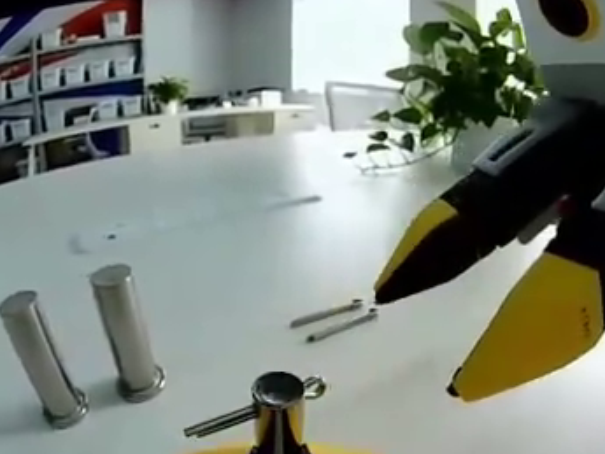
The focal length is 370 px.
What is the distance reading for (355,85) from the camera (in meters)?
1.665

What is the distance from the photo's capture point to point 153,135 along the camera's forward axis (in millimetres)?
2669

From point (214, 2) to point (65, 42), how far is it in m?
2.315

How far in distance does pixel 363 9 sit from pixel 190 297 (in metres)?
3.771

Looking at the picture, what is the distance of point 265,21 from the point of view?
15.092ft

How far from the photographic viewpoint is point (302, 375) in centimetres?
17.9

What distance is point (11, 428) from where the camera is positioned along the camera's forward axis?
0.121m

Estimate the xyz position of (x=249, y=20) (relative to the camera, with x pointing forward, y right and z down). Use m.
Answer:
(4.882, -0.696, -3.106)

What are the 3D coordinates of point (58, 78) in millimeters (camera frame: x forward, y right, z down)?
(3964, -3187, -2172)

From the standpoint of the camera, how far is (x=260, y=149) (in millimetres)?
853

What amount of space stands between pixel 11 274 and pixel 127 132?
272.8 cm

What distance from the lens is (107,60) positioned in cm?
431.5

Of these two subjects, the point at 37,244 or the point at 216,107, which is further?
the point at 216,107

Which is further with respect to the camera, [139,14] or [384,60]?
[139,14]

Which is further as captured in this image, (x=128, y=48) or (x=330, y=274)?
(x=128, y=48)

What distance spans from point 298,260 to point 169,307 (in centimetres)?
11.5

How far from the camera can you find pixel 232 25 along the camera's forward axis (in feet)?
17.242

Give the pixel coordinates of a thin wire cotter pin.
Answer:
(232, 414)
